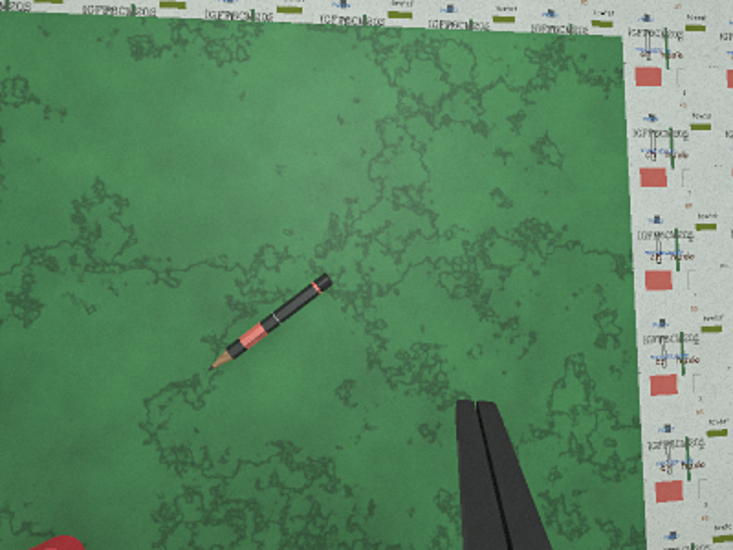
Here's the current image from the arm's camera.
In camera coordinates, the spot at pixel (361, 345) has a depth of 0.353 meters.
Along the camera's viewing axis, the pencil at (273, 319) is 0.336 meters out.
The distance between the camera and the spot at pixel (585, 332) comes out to 0.371 meters.
